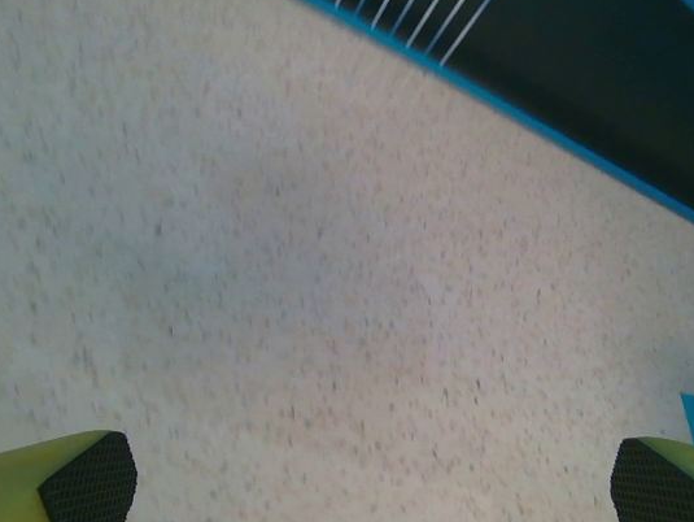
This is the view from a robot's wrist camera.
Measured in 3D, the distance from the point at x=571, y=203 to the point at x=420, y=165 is 16.1cm.
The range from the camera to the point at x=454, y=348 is 32.1cm.
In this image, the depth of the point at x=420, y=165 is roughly 38.8cm.
